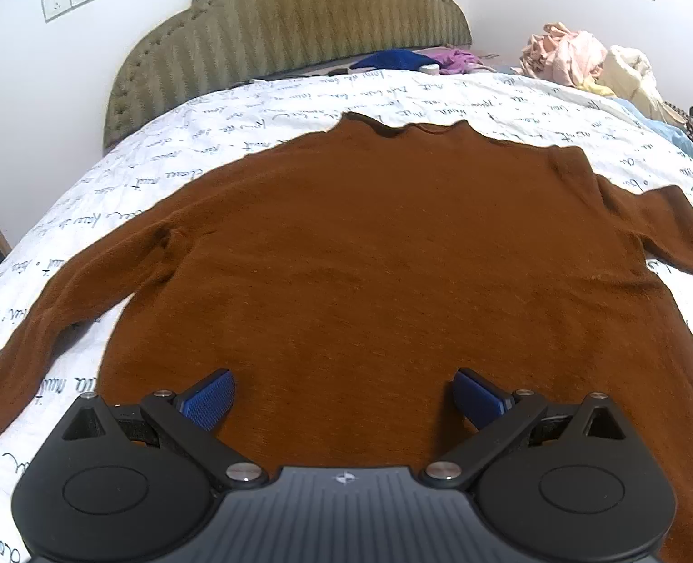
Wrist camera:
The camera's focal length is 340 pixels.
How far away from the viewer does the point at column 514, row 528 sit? 3.9 centimeters
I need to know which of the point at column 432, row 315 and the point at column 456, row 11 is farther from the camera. The point at column 456, row 11
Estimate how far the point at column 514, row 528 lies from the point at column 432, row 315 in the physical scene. 14.5 centimeters
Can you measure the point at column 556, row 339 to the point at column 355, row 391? 11.4 centimeters
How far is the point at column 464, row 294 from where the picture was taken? 19.0 centimeters
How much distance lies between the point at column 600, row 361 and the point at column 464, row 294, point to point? 9.1 centimeters
